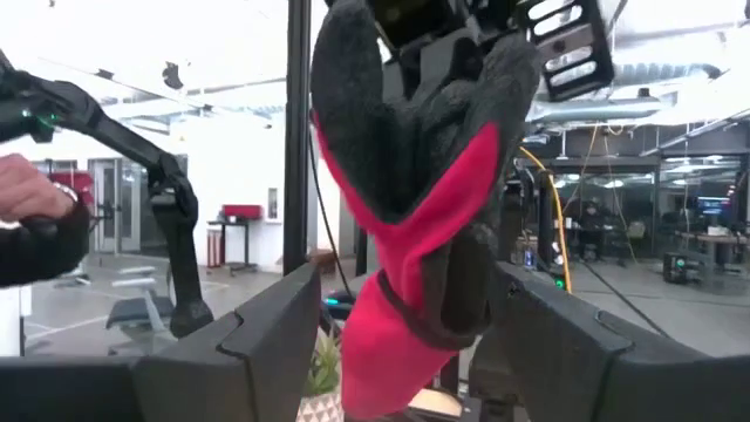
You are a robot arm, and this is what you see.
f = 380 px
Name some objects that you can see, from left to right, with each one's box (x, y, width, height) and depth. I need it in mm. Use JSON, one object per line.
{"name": "gray office chair", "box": [105, 266, 70, 89], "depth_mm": 2617}
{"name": "potted green plant", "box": [296, 331, 49, 91], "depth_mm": 524}
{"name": "computer monitor", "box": [697, 197, 33, 19], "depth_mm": 5159}

